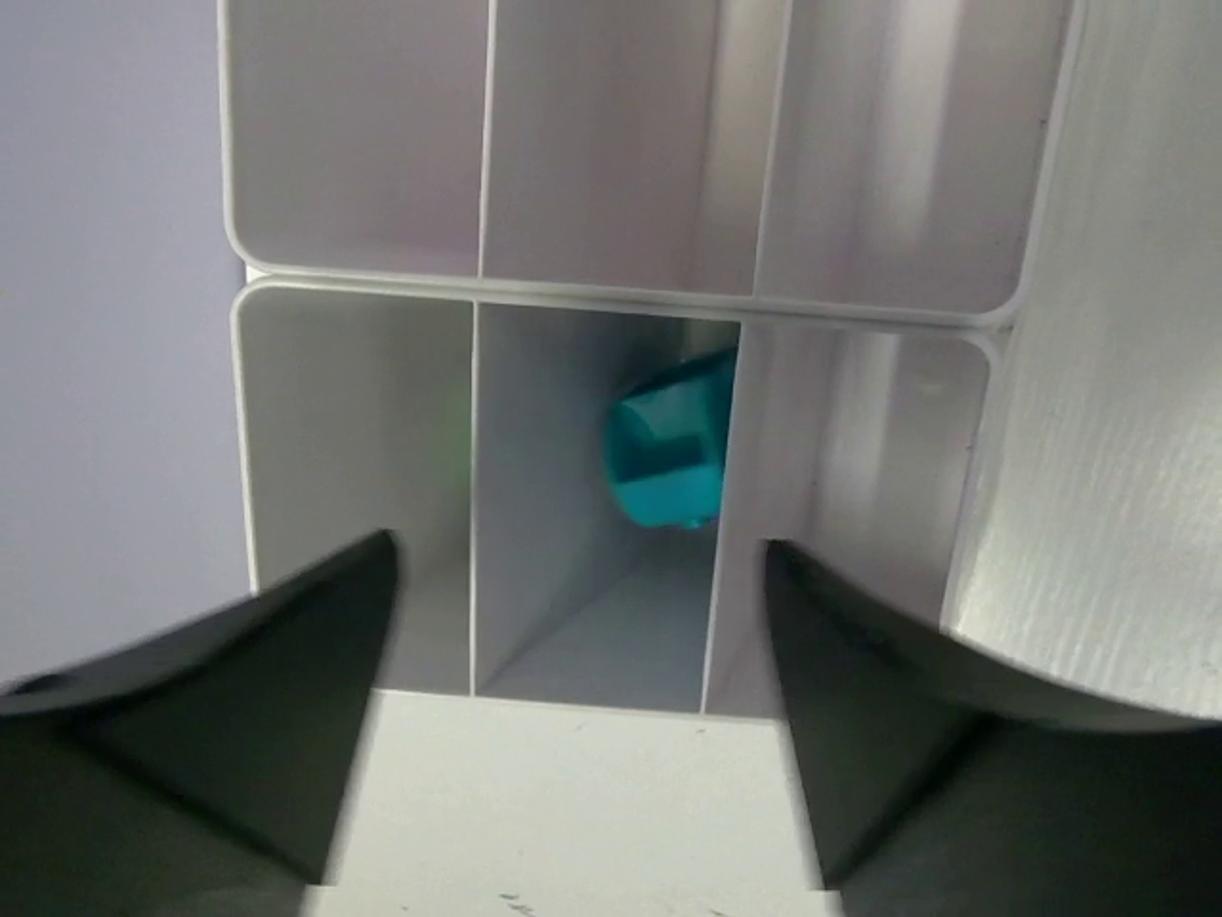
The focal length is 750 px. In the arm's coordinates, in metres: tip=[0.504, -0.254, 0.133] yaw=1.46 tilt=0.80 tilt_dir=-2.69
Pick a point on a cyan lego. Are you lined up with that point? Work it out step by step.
Cyan lego: at (671, 444)
Spot straight below the gripper: (690, 490)
Error right in the image ≈ -0.007 m
Error up in the image ≈ 0.011 m
Image right, in the arm's axes = (cos(yaw), sin(yaw)) = (cos(1.46), sin(1.46)) = (0.111, 0.994)
Image up, in the arm's axes = (-sin(yaw), cos(yaw)) = (-0.994, 0.111)
Move = error right × image right + error up × image up = -0.007 × (0.111, 0.994) + 0.011 × (-0.994, 0.111) = (-0.012, -0.006) m
New position = tip + move = (0.504, -0.254) + (-0.012, -0.006) = (0.492, -0.260) m
Length of the move = √((-0.012)² + (-0.006)²) = 0.013 m
Lined up (within 0.02 m)? 0.013 < 0.02, so yes
